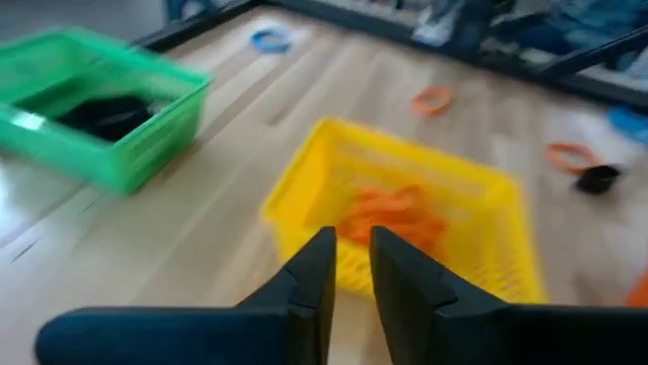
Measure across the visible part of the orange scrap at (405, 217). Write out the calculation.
Actual size ≈ 7.5 cm
Edge pixels: (348, 209), (445, 224)
Size in the image = √((445 − 348)² + (224 − 209)²) = 98 px
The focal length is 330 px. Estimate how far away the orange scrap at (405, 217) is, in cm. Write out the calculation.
Depth = focal length × actual size / size in the image = 330 × 7.5 / 98 = 25.3 cm
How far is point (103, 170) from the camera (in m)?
0.218
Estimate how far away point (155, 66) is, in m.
0.274
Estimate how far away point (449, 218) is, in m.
0.262
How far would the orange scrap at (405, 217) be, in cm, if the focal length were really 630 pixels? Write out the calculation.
Depth = focal length × actual size / size in the image = 630 × 7.5 / 98 = 48.2 cm
